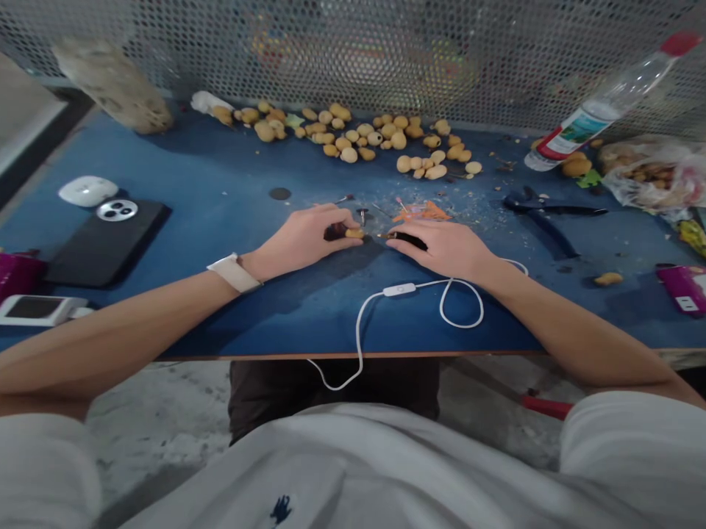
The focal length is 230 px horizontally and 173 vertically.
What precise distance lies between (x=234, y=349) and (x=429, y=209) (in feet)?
1.245

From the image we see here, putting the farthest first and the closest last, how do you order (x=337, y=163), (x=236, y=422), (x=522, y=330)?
1. (x=236, y=422)
2. (x=337, y=163)
3. (x=522, y=330)

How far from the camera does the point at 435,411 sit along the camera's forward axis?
49.7 cm

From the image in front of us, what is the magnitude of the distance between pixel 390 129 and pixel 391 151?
49 mm

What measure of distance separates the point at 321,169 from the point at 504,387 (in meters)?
1.376

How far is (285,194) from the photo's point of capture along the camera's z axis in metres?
0.372

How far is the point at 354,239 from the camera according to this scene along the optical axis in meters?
0.316

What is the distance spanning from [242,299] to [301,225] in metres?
0.145

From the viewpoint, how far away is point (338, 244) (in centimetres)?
30.7

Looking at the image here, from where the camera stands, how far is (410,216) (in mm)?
367

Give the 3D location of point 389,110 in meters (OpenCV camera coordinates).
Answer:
(0.072, -0.399, 0.449)

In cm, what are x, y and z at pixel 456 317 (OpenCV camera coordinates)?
(13.8, 9.3, 29.4)

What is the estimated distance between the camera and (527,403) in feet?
3.260

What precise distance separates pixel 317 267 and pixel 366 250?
0.077 meters

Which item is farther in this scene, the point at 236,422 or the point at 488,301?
the point at 236,422

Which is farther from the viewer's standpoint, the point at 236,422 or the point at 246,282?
the point at 236,422

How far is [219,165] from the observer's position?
0.392 meters

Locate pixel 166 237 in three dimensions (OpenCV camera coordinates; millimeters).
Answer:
(-252, -49, 330)

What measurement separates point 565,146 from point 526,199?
0.453ft

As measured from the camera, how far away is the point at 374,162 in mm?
420

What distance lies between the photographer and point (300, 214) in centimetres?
27.5

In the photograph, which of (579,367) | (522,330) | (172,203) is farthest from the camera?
(172,203)

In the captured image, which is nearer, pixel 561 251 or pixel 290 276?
pixel 290 276
